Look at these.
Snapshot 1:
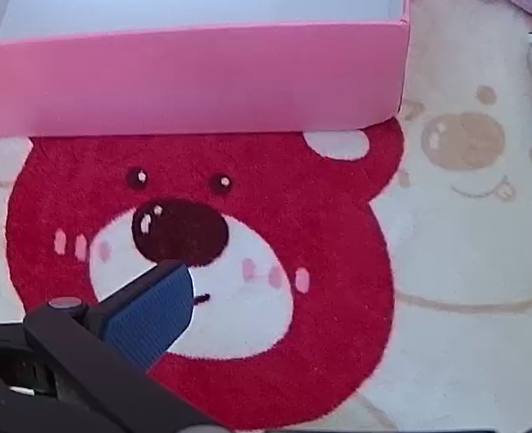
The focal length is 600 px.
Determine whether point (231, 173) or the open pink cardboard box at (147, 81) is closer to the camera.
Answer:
The open pink cardboard box at (147, 81)
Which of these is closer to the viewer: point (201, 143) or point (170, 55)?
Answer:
Point (170, 55)
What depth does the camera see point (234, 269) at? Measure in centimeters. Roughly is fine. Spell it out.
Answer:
Thirty-two centimetres
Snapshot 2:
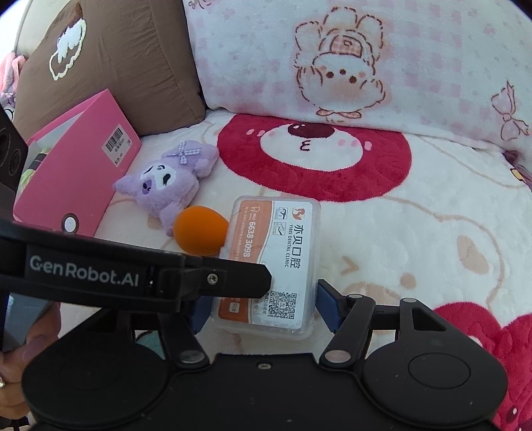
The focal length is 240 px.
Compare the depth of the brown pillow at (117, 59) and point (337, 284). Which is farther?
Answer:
The brown pillow at (117, 59)
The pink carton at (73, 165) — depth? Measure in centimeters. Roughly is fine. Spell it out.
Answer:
Twenty-one centimetres
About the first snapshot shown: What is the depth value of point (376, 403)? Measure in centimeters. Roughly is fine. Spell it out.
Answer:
Twenty-eight centimetres
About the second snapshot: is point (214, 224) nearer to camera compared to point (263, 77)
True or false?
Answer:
True
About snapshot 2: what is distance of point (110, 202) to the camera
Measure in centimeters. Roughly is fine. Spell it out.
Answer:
Twenty-eight centimetres
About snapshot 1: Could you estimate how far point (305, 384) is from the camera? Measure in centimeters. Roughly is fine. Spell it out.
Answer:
Twenty-nine centimetres
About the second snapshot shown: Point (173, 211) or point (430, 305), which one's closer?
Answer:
Point (430, 305)
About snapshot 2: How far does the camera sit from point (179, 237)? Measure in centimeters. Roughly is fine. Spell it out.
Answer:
Eighteen centimetres
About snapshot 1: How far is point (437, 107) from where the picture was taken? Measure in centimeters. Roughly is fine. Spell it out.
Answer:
Thirty-three centimetres
